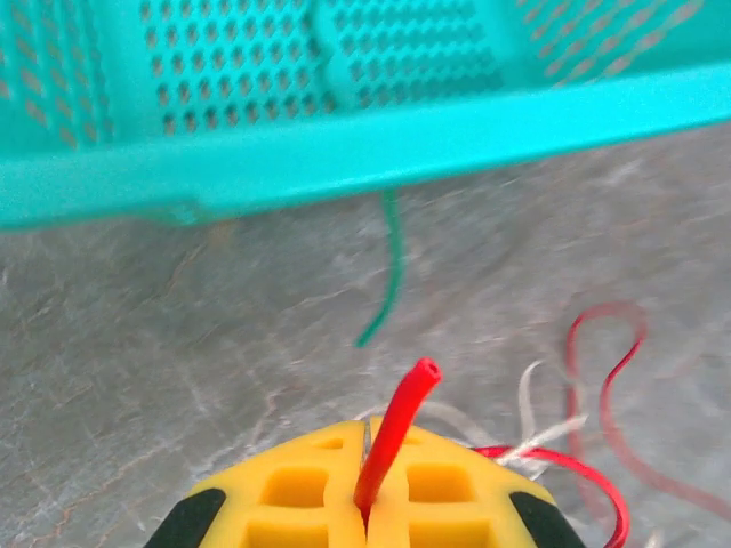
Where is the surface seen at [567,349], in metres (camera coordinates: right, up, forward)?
(0.094, -0.034, 0.203)

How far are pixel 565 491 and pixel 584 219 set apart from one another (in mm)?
127

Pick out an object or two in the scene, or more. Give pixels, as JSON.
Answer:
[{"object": "red cable", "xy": [400, 413]}, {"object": "green cable", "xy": [392, 274]}]

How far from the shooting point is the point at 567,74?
212 mm

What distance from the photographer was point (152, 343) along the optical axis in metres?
0.17

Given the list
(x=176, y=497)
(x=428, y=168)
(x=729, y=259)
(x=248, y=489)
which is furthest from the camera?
(x=729, y=259)

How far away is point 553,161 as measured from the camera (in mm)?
229

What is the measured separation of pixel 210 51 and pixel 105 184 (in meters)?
0.15

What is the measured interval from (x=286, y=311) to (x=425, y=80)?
0.441ft

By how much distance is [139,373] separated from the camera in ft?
0.55

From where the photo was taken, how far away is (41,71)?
13.5 centimetres

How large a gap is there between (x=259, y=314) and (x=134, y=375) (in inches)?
2.02

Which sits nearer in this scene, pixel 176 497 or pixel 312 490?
pixel 312 490

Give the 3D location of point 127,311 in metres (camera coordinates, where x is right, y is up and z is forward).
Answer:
(-0.090, -0.014, 0.173)

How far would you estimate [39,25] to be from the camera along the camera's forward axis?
14.3cm

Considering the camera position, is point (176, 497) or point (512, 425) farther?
point (512, 425)

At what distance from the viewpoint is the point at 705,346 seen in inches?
8.54

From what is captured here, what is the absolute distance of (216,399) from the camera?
0.17m
